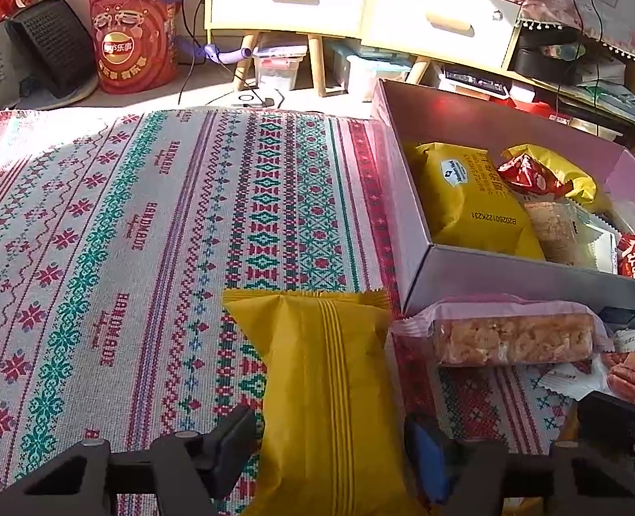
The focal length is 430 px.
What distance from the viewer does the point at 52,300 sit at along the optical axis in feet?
0.602

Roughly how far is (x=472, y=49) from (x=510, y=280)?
1018 millimetres

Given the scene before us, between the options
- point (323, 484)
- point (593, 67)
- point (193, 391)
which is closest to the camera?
point (323, 484)

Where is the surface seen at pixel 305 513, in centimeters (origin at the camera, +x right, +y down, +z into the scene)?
(-0.4, 6.7, 9.9)

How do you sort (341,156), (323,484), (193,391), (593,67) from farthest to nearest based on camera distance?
1. (593,67)
2. (341,156)
3. (193,391)
4. (323,484)

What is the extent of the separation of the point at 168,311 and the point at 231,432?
9.5cm

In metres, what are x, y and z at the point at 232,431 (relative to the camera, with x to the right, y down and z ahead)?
(-0.023, 0.046, 0.108)

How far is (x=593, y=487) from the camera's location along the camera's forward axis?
0.216ft

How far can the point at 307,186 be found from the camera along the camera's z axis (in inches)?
10.65

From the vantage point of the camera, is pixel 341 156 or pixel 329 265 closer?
pixel 329 265

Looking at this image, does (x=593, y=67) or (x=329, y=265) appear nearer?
(x=329, y=265)

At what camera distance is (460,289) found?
0.185 meters

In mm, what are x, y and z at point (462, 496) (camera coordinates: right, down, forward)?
(28, 44, 69)

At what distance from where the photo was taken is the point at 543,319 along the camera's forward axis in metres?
0.159

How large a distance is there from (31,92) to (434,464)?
4.703 ft

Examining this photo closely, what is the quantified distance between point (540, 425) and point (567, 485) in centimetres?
11.7

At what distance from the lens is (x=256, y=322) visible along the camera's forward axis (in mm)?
149

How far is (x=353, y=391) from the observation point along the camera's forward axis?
0.415ft

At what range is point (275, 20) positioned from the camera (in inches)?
37.29

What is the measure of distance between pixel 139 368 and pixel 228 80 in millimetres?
1119

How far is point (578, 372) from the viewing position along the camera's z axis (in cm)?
16.5

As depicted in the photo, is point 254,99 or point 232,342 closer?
point 232,342

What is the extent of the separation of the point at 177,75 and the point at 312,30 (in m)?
0.430
